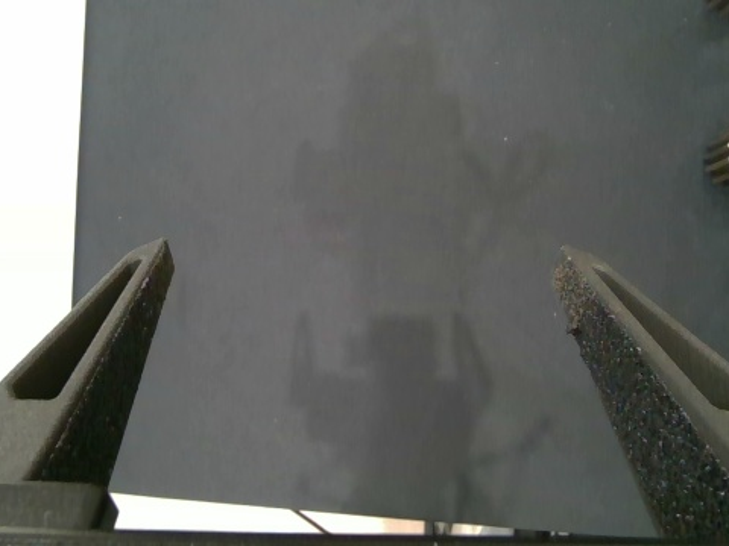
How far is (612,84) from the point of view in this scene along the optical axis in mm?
339

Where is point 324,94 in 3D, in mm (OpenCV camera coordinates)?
(-30, -129, 353)

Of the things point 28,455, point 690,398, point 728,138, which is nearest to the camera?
point 28,455

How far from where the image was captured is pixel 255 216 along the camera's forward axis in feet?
1.15

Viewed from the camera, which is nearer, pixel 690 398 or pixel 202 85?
pixel 690 398

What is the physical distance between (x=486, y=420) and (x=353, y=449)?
91 mm

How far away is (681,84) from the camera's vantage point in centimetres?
33.6

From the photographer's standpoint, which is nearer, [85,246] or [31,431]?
[31,431]

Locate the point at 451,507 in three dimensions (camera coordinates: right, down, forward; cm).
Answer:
(5.7, 15.5, 33.1)

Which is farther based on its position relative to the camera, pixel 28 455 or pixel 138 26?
pixel 138 26

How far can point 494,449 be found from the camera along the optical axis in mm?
331

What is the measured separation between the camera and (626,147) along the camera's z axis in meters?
0.34

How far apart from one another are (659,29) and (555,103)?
8.1 centimetres

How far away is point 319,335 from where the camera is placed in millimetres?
344

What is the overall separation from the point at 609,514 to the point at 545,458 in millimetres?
50

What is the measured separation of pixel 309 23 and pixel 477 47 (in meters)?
0.12

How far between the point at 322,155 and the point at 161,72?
0.470 ft

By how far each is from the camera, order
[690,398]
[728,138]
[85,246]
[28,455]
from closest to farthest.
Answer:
[28,455], [690,398], [728,138], [85,246]

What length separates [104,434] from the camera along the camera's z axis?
3.20 inches

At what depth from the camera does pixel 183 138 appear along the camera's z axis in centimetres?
35.8

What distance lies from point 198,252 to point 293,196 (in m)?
0.08

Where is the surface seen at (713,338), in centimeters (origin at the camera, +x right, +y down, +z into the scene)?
(21.7, 4.1, 32.6)

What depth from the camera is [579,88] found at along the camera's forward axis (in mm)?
341
